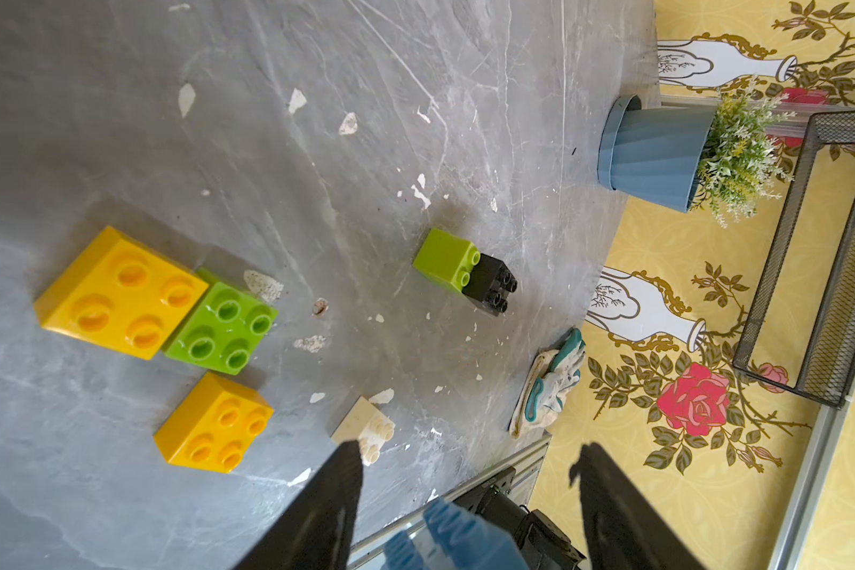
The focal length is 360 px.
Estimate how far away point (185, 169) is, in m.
0.140
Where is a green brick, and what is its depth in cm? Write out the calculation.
Pixel: (225, 327)
Edge pixels: (189, 314), (257, 344)
Span in the image = √((257 - 189)² + (344 - 314)²) = 74 px
Physical span ≈ 3.0 cm
Distance from the camera = focal length · physical span / span in the image = 360 · 3.0 / 74 = 14.6 cm
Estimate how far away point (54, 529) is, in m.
0.138
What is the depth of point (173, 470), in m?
0.168
